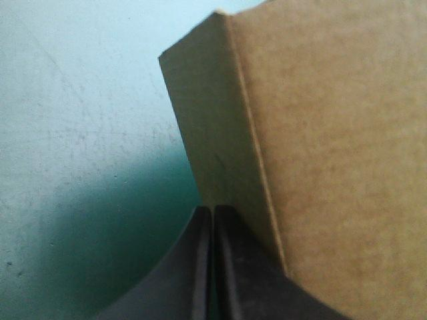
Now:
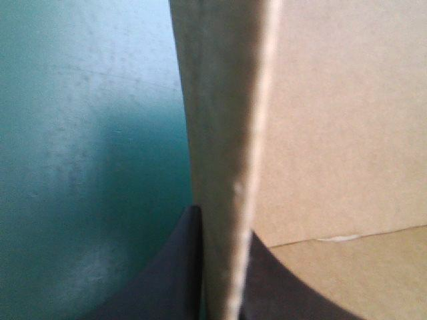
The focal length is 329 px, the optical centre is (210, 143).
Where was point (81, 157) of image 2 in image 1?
[89, 209]
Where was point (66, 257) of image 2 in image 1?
[90, 299]
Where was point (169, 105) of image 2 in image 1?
[152, 156]
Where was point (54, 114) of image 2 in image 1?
[62, 176]
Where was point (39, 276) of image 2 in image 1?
out of view
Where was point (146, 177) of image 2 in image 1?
[145, 218]
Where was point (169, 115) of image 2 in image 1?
[154, 165]
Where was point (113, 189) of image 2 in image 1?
[120, 232]
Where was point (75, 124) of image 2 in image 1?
[80, 182]
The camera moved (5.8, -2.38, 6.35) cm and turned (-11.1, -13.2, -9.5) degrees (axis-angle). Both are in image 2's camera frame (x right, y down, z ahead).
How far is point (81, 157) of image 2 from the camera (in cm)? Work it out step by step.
Match in image 1: (89, 209)
Lens distortion: small
With the camera's turn undone = (89, 209) rotated by (11.1, 13.2, 9.5) degrees = (167, 129)
Parallax in x = 167 - 81 = 86 px
Pixels from centre = 167 - 210 = -43 px
Depth = (focal length · move right - pixels from centre · move ahead) / parallax = (329 · 5.8 - (-43) · 6.35) / 86 = (1908.2 - (-273.05)) / 86 = 2181.25 / 86 = 25.4 cm
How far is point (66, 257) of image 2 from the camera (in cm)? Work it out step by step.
Match in image 1: (90, 299)
Lens distortion: small
With the camera's turn undone = (90, 299) rotated by (11.1, 13.2, 9.5) degrees = (159, 207)
Parallax in x = 159 - 66 = 93 px
Pixels from centre = 159 - 210 = -51 px
Depth = (focal length · move right - pixels from centre · move ahead) / parallax = (329 · 5.8 - (-51) · 6.35) / 93 = (1908.2 - (-323.85)) / 93 = 2232.05 / 93 = 24.0 cm
